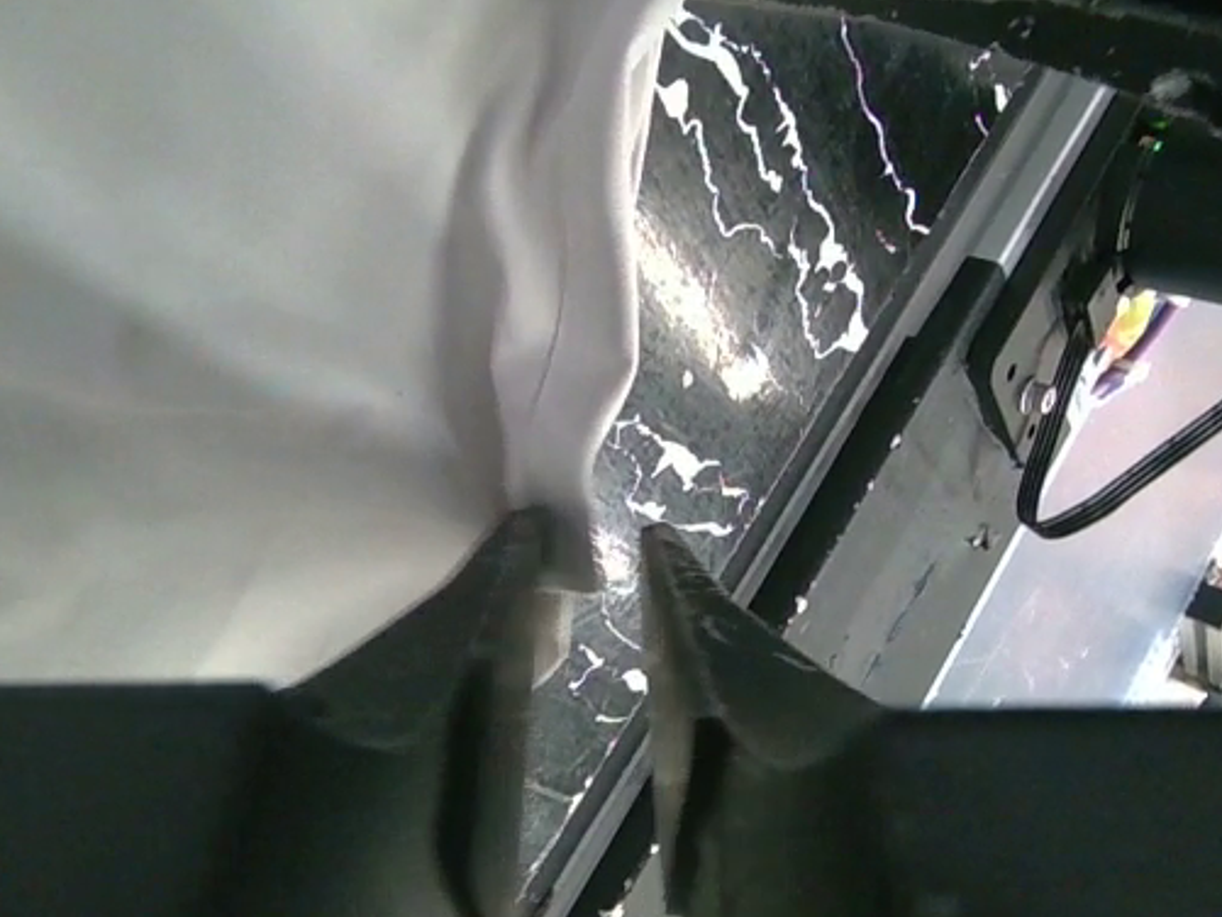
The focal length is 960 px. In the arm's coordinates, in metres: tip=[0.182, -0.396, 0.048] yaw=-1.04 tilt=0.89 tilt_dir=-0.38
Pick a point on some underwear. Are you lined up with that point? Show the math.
Underwear: pixel (189, 259)
Where the gripper would land if lowered vertically: (459, 467)
Error right in the picture ≈ -0.044 m
Error up in the picture ≈ 0.044 m
Picture right, in the arm's axes = (cos(yaw), sin(yaw)) = (cos(-1.04), sin(-1.04)) = (0.506, -0.862)
Picture up, in the arm's axes = (-sin(yaw), cos(yaw)) = (0.862, 0.506)
Move = error right × picture right + error up × picture up = -0.044 × (0.506, -0.862) + 0.044 × (0.862, 0.506) = (0.016, 0.060) m
Goal = tip + move = (0.182, -0.396) + (0.016, 0.060) = (0.198, -0.336) m
Length of the move = √(0.016² + 0.060²) = 0.062 m
Lined up (within 0.02 m)? 0.062 ≥ 0.02, so no
